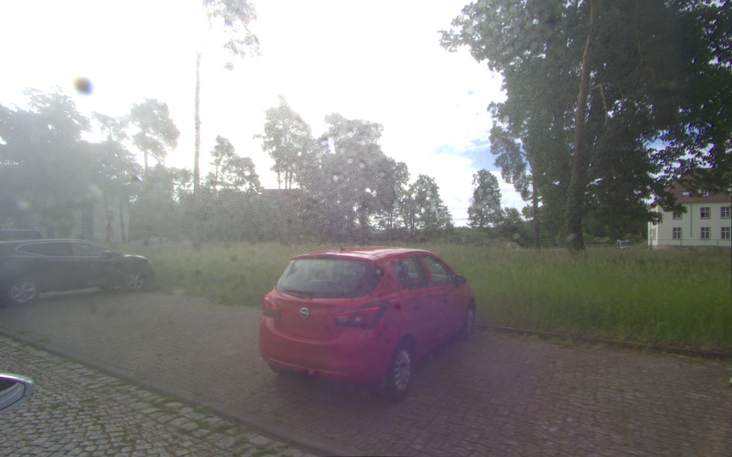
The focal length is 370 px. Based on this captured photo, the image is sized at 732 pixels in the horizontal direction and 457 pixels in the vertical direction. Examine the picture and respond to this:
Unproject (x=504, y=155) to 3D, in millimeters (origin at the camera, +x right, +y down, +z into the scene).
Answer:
(16857, -9331, 45640)

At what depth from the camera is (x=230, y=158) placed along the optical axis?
2940 inches

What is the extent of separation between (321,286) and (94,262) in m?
9.61

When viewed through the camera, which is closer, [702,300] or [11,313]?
[702,300]

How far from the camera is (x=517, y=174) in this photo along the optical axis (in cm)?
4476

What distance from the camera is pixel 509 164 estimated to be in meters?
46.1

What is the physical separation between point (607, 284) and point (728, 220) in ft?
295

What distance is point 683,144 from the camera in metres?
25.4

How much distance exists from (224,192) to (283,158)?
34.9 metres

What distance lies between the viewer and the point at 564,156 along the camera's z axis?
1060 inches

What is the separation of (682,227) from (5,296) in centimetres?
9657

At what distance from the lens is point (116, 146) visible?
60.6 metres

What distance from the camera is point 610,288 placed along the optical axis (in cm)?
701

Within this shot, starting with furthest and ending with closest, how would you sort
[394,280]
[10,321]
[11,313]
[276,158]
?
[276,158], [11,313], [10,321], [394,280]

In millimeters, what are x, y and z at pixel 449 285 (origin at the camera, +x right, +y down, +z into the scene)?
(1170, 674, 5260)

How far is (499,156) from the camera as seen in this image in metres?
45.2

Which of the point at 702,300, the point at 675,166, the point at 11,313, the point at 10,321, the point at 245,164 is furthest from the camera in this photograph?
the point at 245,164

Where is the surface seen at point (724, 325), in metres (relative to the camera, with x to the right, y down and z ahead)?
(4.99, 1.20, 5.22)

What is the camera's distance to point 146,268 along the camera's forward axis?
1178 cm

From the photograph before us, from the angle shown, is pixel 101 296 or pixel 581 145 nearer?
pixel 101 296

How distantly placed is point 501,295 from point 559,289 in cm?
105

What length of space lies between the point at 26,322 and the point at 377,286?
7.60 metres

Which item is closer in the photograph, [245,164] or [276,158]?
[276,158]
